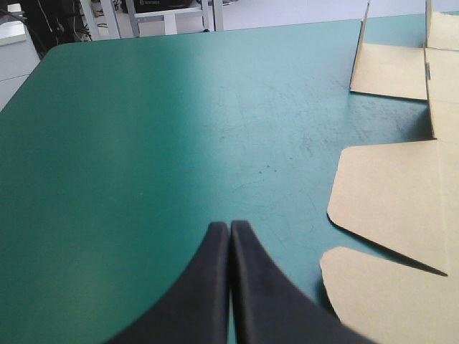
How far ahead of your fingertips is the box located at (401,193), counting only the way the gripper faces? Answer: About 21.6 centimetres
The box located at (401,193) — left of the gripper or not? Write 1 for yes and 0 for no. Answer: 0
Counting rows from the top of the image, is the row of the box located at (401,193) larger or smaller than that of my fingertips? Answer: Smaller
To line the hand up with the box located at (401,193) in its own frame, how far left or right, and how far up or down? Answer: Right by 17.5 centimetres, down by 9.1 centimetres
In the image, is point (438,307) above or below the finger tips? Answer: Below
